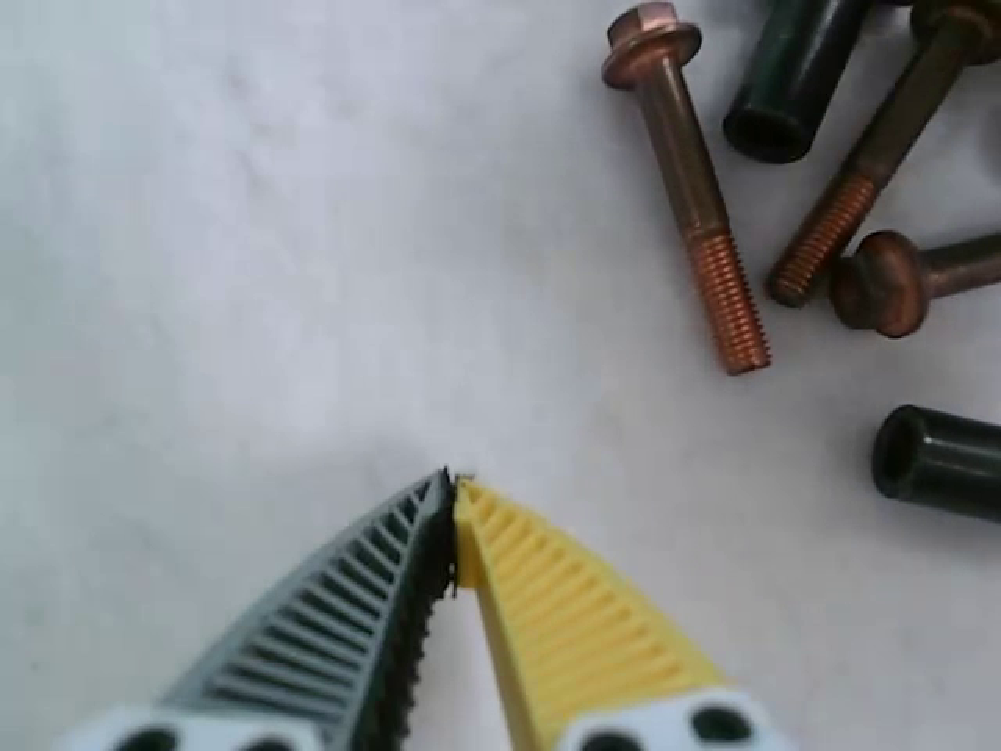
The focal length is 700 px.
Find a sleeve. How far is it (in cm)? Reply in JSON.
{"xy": [939, 457], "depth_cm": 12.4}
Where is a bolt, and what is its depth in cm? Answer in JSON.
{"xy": [688, 188], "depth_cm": 14.1}
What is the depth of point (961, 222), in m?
0.146
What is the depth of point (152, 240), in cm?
15.8
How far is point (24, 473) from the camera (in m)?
0.150
